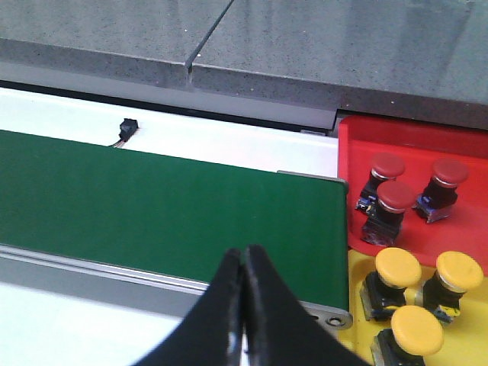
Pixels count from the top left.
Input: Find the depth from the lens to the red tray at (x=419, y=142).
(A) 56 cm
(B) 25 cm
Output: (A) 56 cm
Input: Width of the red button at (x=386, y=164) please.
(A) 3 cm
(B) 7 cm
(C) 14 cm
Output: (A) 3 cm
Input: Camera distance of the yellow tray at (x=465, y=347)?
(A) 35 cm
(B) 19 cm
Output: (A) 35 cm
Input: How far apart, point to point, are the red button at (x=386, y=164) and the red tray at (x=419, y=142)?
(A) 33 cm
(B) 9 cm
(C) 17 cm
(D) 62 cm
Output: (C) 17 cm
